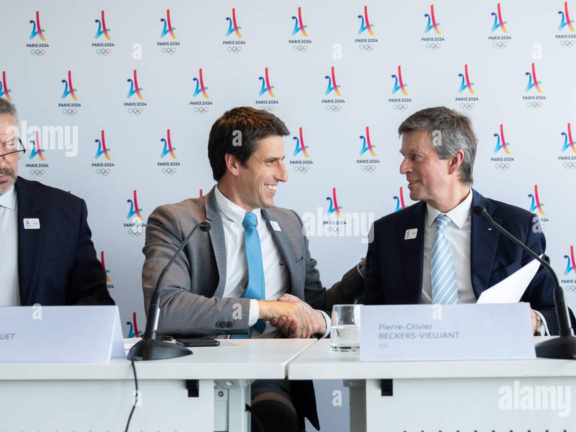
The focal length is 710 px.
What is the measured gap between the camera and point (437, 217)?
2386 mm

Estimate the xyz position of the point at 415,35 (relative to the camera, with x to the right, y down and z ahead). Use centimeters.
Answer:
(56, -79, 312)

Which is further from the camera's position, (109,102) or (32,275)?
(109,102)

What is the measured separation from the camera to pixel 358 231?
3102 millimetres

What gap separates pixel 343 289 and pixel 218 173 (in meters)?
0.65

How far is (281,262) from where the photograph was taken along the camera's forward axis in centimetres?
257

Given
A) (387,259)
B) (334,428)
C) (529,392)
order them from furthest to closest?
1. (334,428)
2. (387,259)
3. (529,392)

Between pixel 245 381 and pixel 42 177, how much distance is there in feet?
7.24

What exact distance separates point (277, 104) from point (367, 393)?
209 cm

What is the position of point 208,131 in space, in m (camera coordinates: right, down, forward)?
(-0.35, -0.37, 3.19)

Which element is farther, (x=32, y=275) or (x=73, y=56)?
(x=73, y=56)

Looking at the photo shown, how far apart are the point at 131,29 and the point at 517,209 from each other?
1.89 m

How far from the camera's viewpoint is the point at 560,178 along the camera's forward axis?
9.87ft

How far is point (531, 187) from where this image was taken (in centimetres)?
303

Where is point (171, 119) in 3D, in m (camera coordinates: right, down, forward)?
(-0.51, -0.43, 3.22)

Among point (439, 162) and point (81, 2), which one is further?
point (81, 2)

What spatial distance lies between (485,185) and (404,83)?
57 cm

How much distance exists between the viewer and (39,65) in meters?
3.28

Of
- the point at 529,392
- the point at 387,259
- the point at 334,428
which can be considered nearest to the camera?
the point at 529,392

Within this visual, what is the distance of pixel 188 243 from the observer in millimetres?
2455

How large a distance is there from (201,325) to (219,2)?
1642mm

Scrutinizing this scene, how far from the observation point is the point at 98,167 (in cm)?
323

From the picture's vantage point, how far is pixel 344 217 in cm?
311
